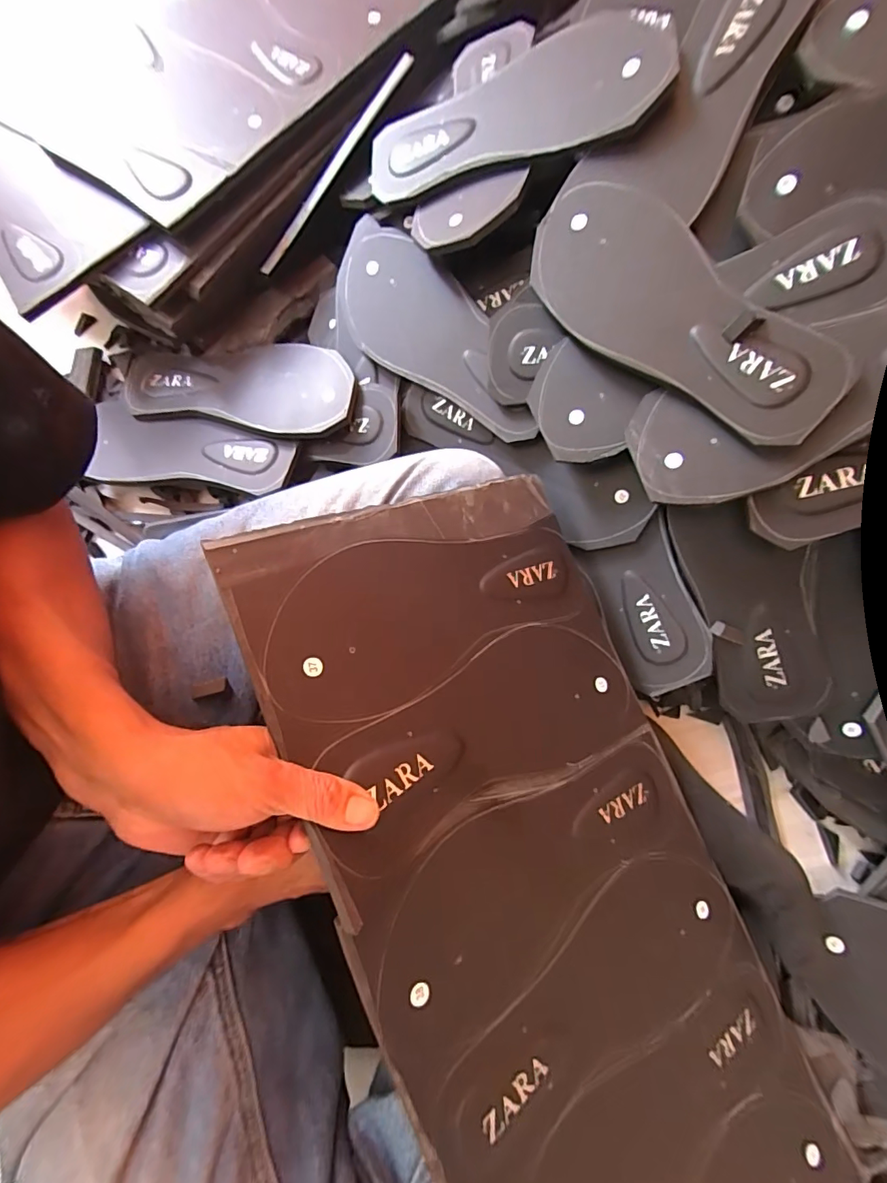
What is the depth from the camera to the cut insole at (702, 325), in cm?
34.0
